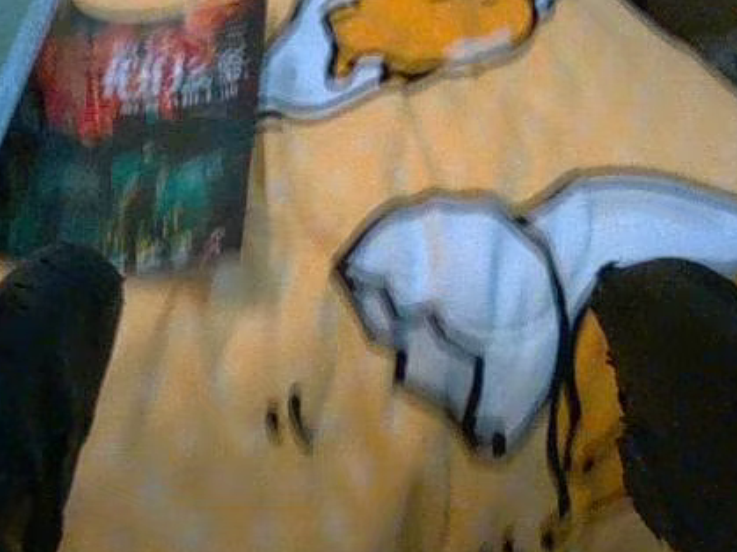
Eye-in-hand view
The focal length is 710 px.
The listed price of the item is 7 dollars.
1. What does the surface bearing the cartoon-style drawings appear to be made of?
It appears to be made of printed fabric.
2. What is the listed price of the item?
7 dollars
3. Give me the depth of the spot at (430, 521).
Estimated at 292 millimeters.
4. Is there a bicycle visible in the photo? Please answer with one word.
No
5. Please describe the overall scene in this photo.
The photo shows a yellowish-tan surface decorated with cartoon-style shapes in white and orange with dark outlines. A dark item with blurred red and green printing lies at the upper left. Two black shapes, which appear to be the fingers of a gripper, extend into view at the lower left and lower right.
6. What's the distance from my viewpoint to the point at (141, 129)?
I'd estimate 313 millimeters.
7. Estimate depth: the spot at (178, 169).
It's about 291 millimeters away.
